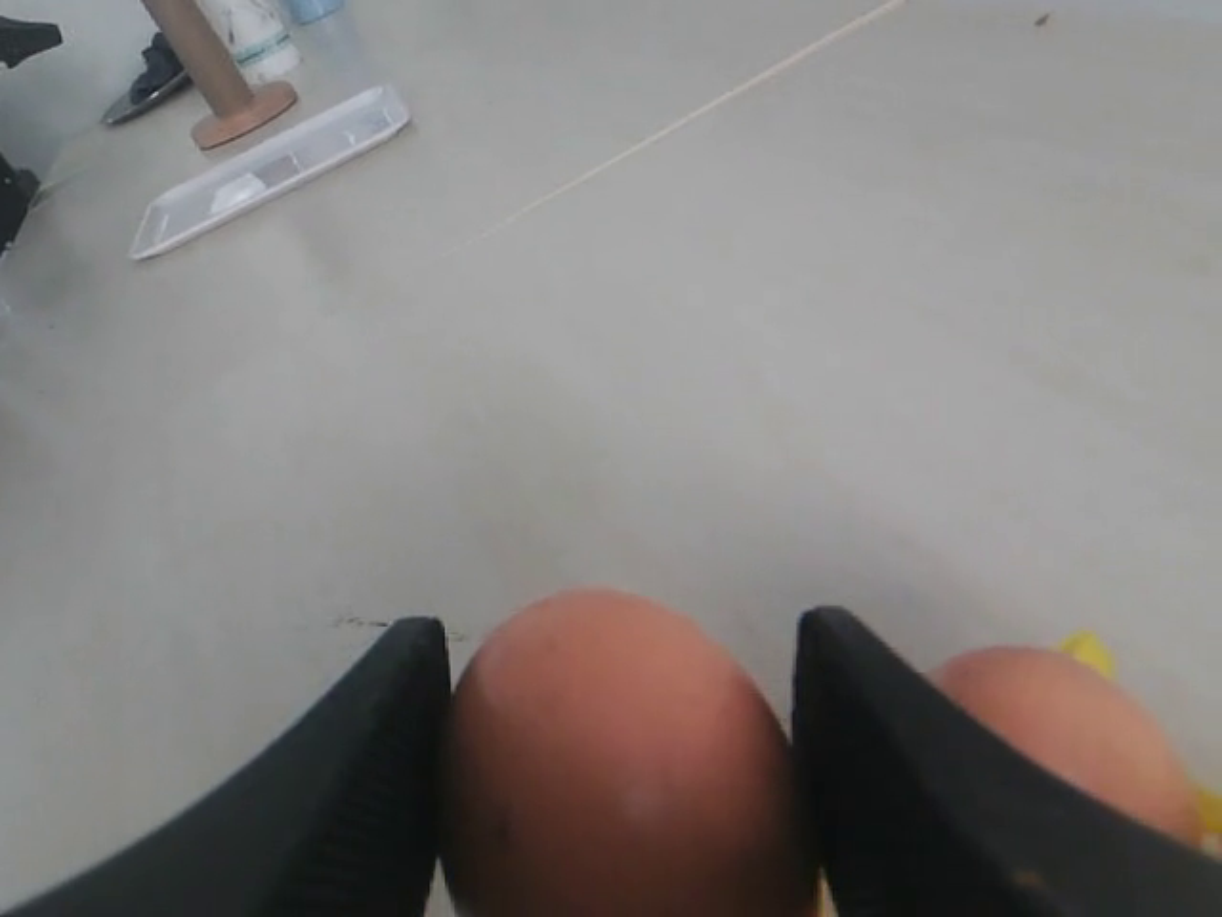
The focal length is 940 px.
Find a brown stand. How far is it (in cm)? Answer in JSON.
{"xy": [220, 94], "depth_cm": 107.1}
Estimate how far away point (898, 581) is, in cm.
24.4
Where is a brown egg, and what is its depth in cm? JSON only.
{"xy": [621, 744], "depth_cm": 9.5}
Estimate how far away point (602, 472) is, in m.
0.326
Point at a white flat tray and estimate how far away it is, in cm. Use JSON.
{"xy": [270, 172], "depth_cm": 83.0}
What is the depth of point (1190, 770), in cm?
18.5
